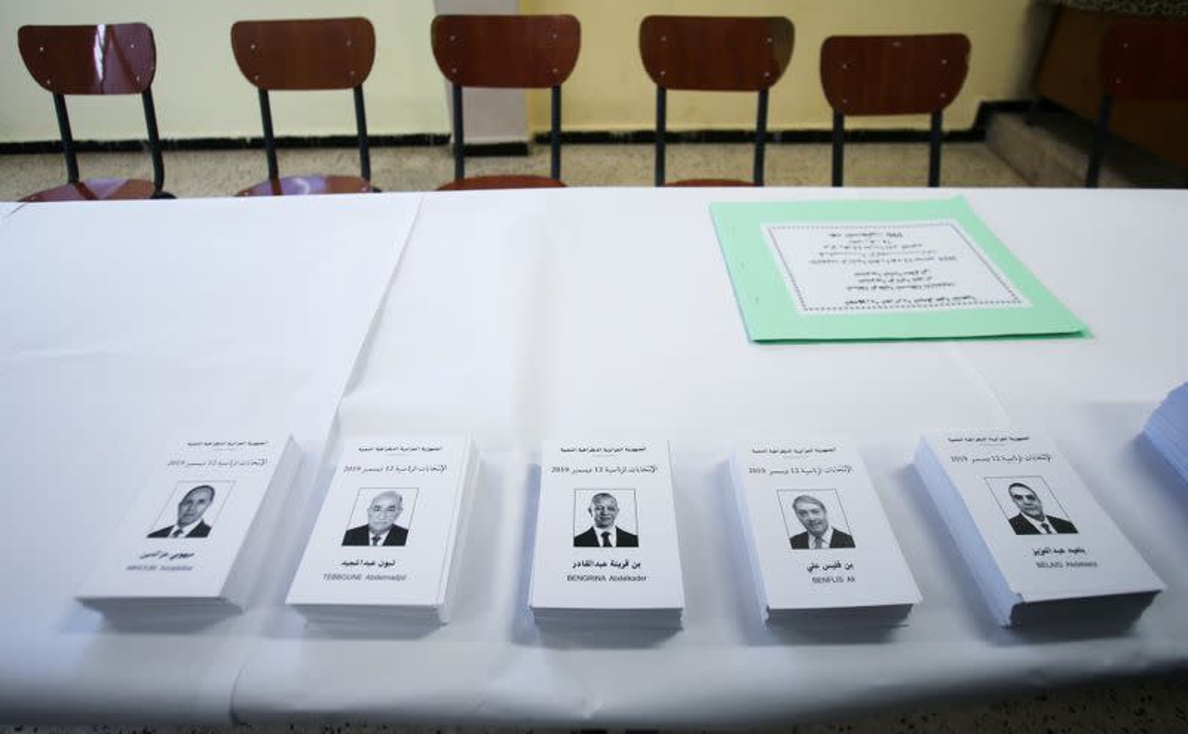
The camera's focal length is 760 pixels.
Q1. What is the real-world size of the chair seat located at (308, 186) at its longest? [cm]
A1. 36.8 cm

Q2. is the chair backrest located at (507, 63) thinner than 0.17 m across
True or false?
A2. false

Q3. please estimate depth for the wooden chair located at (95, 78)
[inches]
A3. 81.0 in

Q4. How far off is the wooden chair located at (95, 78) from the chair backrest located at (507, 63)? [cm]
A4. 112.4 cm

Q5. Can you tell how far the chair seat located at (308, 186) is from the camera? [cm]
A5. 208.1 cm

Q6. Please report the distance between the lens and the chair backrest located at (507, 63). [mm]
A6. 1988 mm

